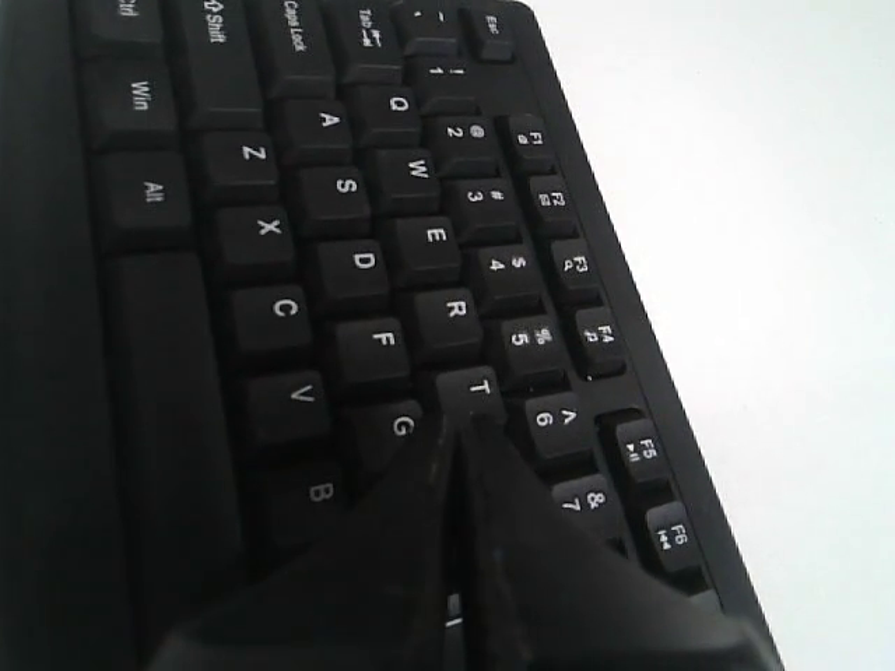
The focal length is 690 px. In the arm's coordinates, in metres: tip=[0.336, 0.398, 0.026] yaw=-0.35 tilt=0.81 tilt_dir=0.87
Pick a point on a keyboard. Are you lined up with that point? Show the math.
Keyboard: pixel (312, 227)
Going straight down, the gripper lands at: (424, 509)
Offset right in the image ≈ -0.026 m
Offset up in the image ≈ 0.057 m
Image right, in the arm's axes = (cos(yaw), sin(yaw)) = (cos(-0.35), sin(-0.35)) = (0.939, -0.343)
Image up, in the arm's axes = (-sin(yaw), cos(yaw)) = (0.343, 0.939)
Move = offset right × image right + offset up × image up = -0.026 × (0.939, -0.343) + 0.057 × (0.343, 0.939) = (-0.005, 0.062) m
Target = tip + move = (0.336, 0.398) + (-0.005, 0.062) = (0.331, 0.460) m
Distance to move = √((-0.005)² + 0.062²) = 0.062 m
Lined up (within 0.02 m)? 0.062 ≥ 0.02, so no
